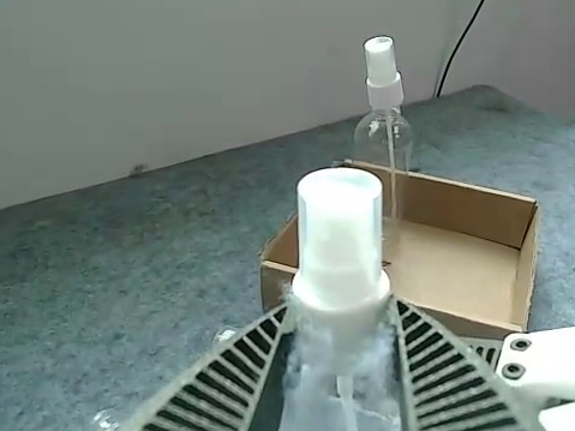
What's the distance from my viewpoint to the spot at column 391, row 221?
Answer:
about 42.4 centimetres
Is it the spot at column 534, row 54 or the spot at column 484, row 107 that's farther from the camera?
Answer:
the spot at column 534, row 54
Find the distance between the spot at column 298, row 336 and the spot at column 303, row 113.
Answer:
about 47.7 centimetres
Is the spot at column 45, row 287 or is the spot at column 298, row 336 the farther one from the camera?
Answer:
the spot at column 45, row 287
